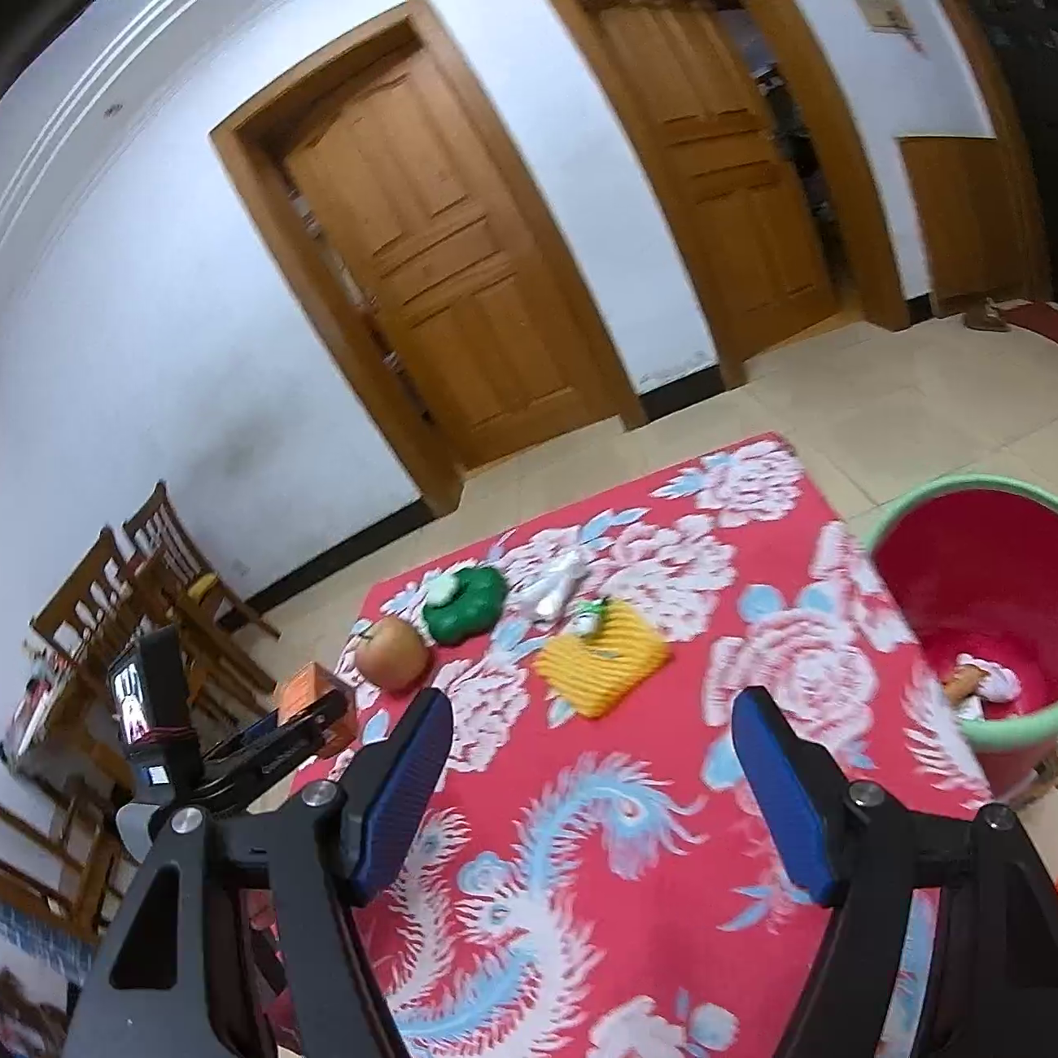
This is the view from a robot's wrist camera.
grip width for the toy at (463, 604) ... 9 cm
